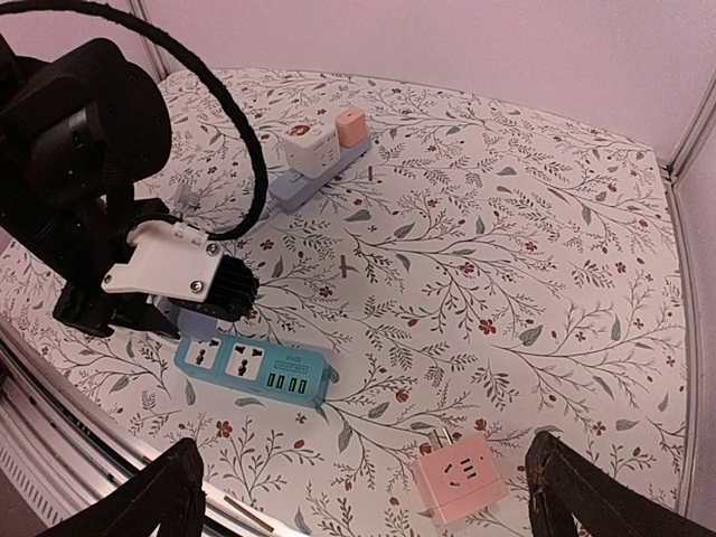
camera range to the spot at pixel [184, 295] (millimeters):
196
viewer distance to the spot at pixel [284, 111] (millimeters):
641
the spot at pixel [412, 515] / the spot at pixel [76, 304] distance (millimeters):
316
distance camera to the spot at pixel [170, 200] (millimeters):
536
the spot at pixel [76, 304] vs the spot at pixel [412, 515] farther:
spot at pixel [412, 515]
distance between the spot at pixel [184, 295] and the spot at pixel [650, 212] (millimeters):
599
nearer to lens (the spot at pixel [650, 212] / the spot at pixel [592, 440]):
spot at pixel [592, 440]
